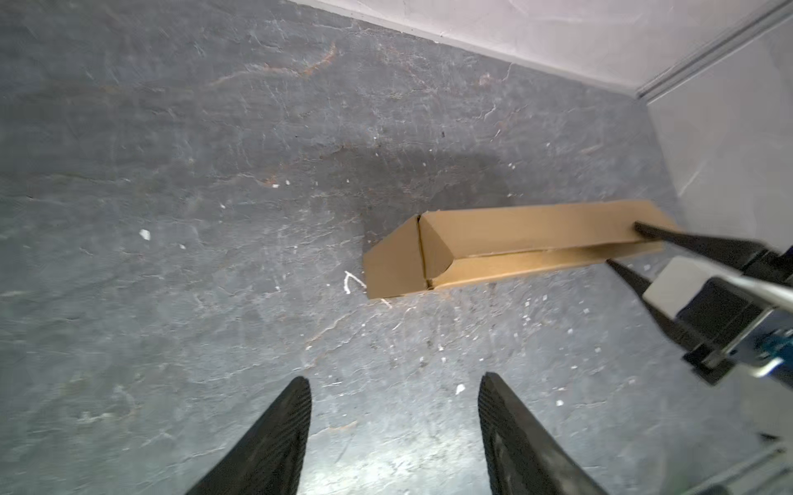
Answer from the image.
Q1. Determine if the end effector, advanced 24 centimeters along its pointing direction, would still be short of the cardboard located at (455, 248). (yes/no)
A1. no

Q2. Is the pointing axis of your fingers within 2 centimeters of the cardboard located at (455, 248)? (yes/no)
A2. no

